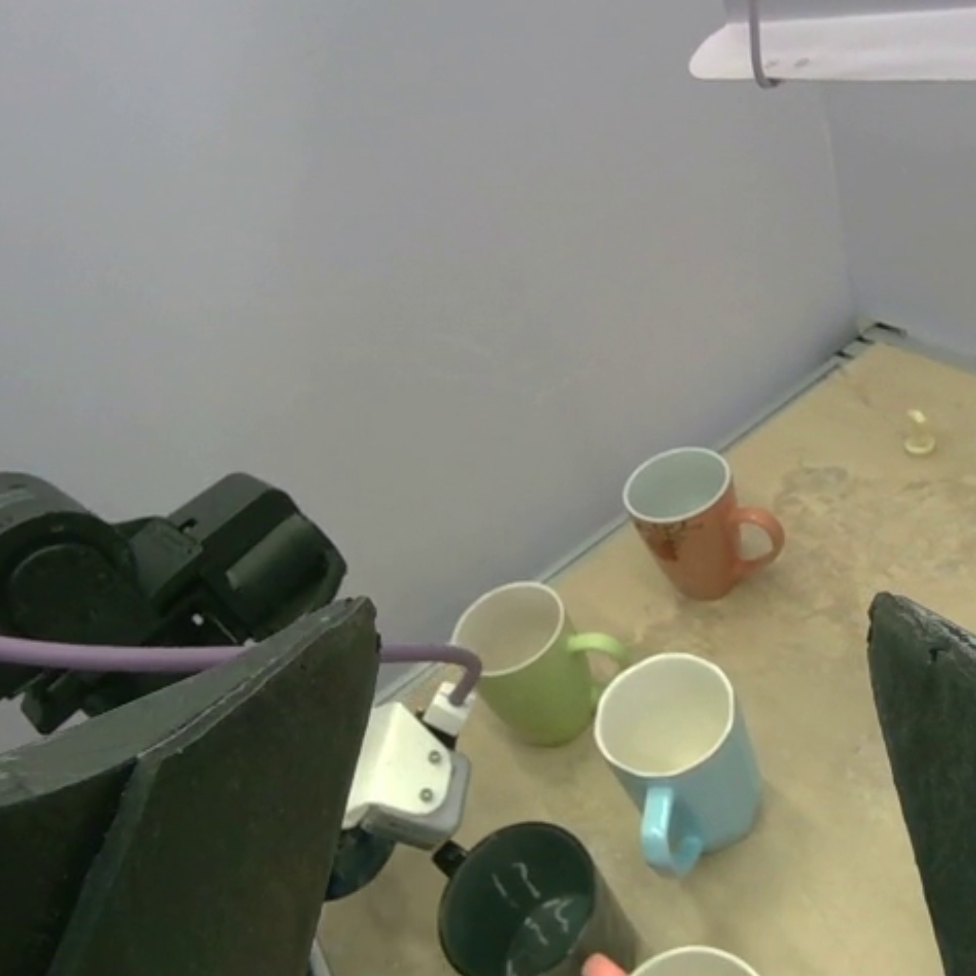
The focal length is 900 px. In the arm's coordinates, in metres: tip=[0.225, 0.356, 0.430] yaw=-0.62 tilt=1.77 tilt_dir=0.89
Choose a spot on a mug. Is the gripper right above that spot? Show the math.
Mug: at (670, 725)
Where the gripper would land: below the image
Error right in the image ≈ -0.065 m
Error up in the image ≈ 0.275 m
Image right, in the arm's axes = (cos(yaw), sin(yaw)) = (cos(-0.62), sin(-0.62)) = (0.814, -0.581)
Image up, in the arm's axes = (-sin(yaw), cos(yaw)) = (0.581, 0.814)
Move = error right * image right + error up * image up = -0.065 * (0.814, -0.581) + 0.275 * (0.581, 0.814) = (0.107, 0.262) m
Goal = tip + move = (0.225, 0.356) + (0.107, 0.262) = (0.332, 0.618) m
Distance to move = sqrt(0.107^2 + 0.262^2) = 0.283 m
Lined up (within 0.02 m)? 0.283 >= 0.02, so no
